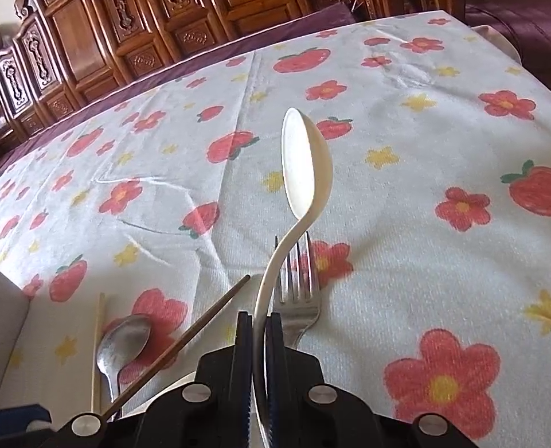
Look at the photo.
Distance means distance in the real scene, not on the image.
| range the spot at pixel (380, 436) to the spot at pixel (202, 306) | 163 millimeters |
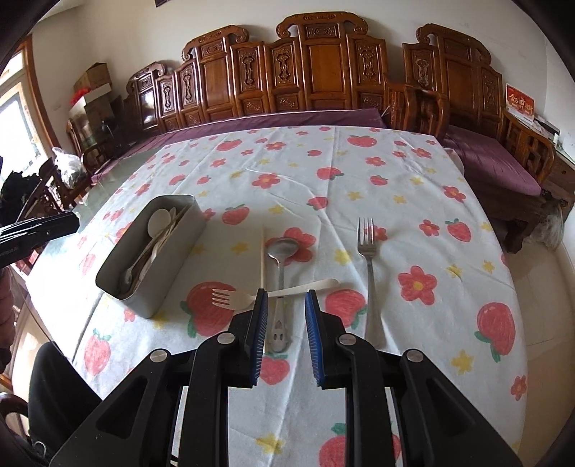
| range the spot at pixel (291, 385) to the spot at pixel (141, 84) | 2138 millimeters |
